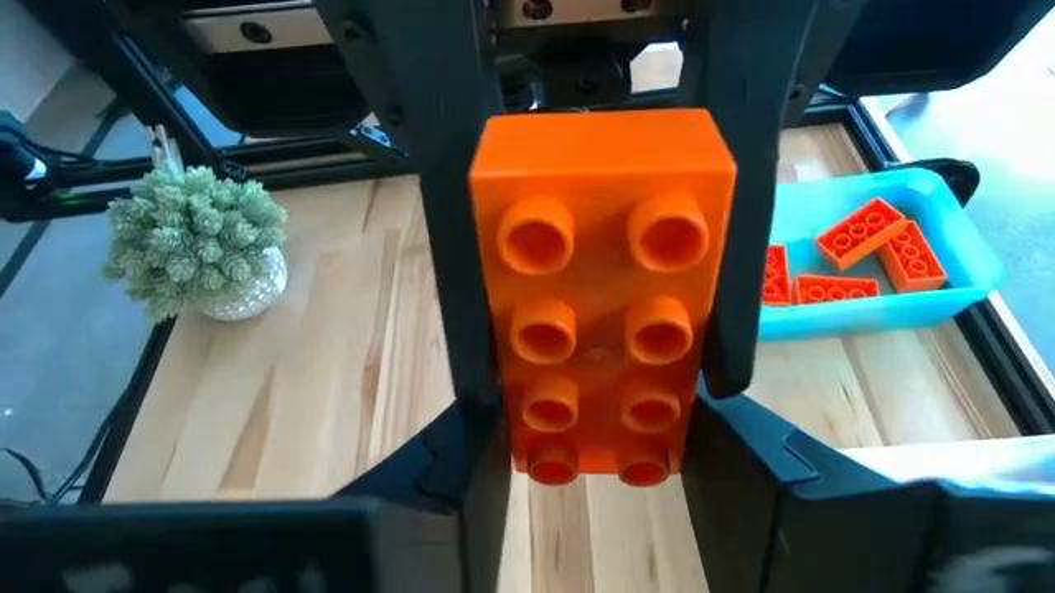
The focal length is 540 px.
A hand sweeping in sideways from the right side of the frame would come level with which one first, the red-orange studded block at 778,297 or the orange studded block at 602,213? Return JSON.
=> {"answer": "the red-orange studded block"}
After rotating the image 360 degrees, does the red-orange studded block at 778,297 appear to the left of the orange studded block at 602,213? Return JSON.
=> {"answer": "no"}
